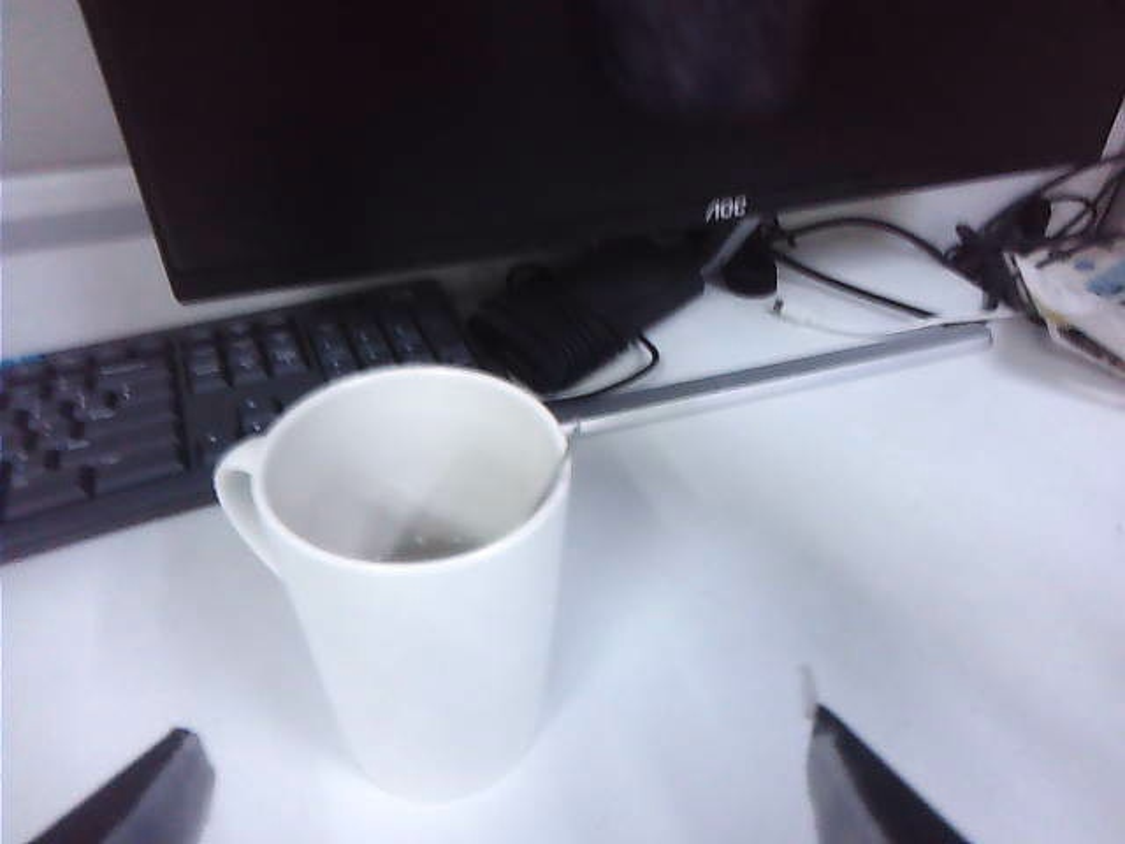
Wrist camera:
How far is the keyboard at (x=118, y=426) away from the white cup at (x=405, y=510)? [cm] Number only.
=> 18.7
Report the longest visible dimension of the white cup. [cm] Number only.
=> 14.0
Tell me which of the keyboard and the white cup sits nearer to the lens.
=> white cup
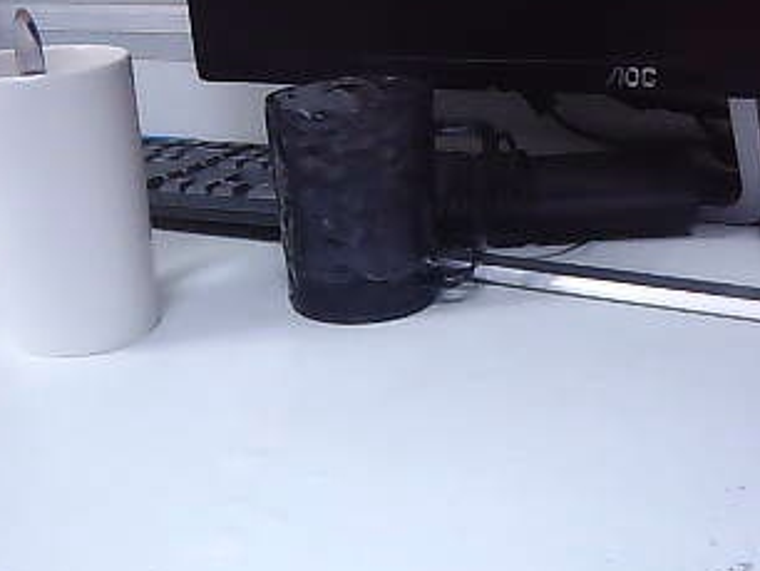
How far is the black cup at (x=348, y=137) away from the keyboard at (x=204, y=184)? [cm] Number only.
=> 19.5
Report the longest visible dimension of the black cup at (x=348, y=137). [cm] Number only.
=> 10.7
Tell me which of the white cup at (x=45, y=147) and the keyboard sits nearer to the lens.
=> white cup
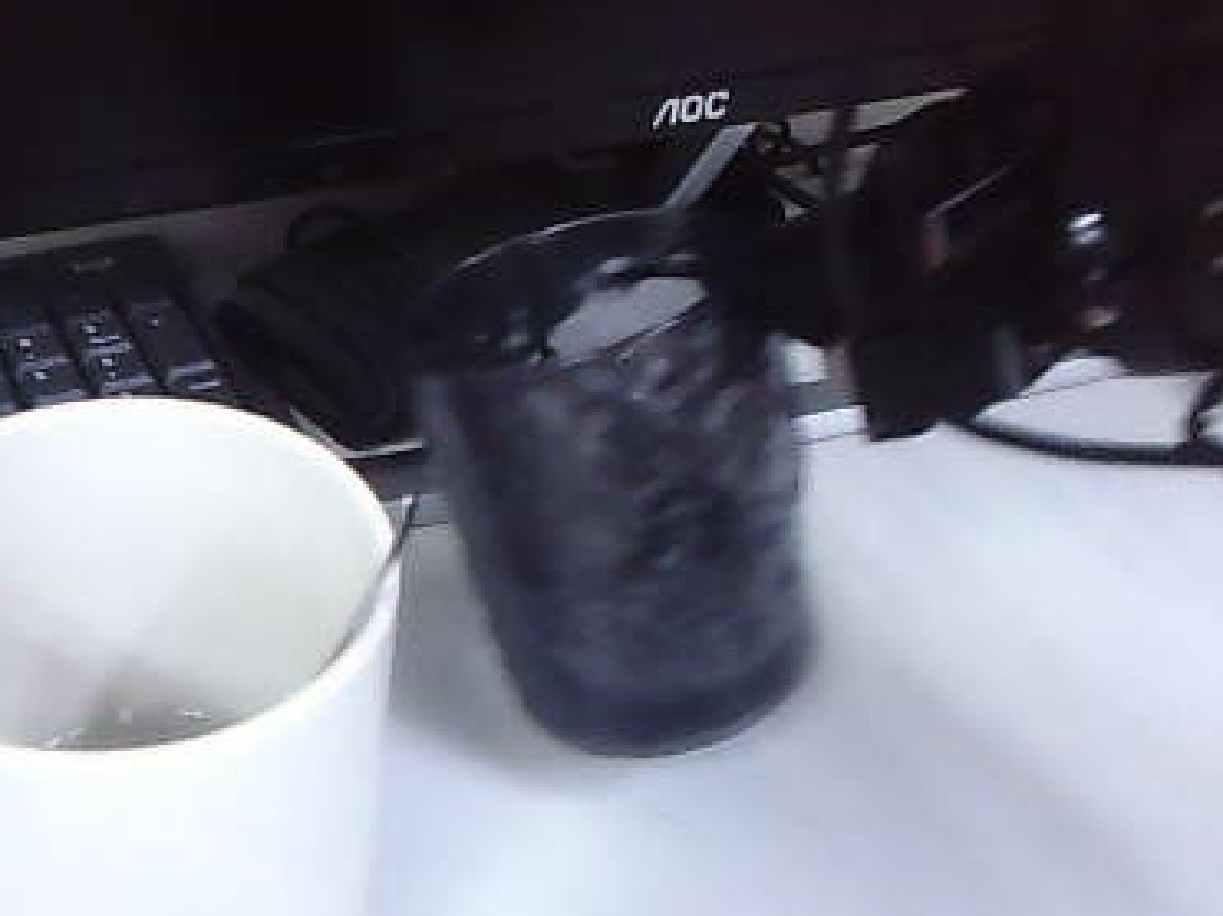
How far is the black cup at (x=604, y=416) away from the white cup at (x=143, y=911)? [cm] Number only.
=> 12.5
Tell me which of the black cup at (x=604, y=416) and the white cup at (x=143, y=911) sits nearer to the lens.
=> white cup
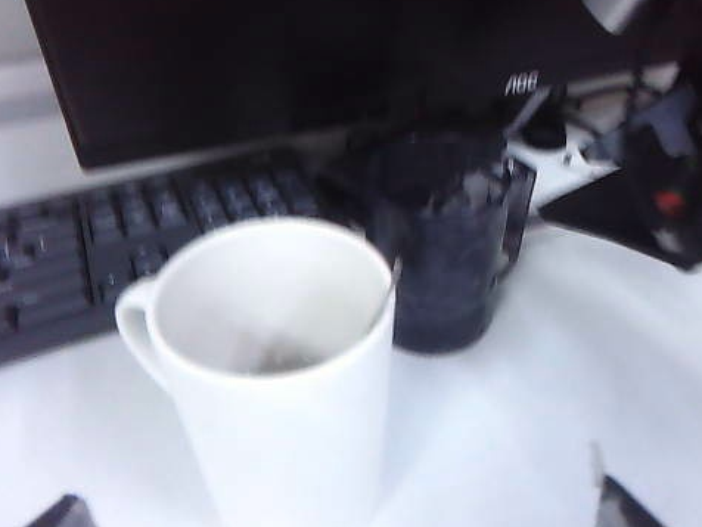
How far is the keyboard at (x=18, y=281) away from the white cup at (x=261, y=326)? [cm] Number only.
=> 18.8
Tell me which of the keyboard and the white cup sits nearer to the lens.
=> white cup
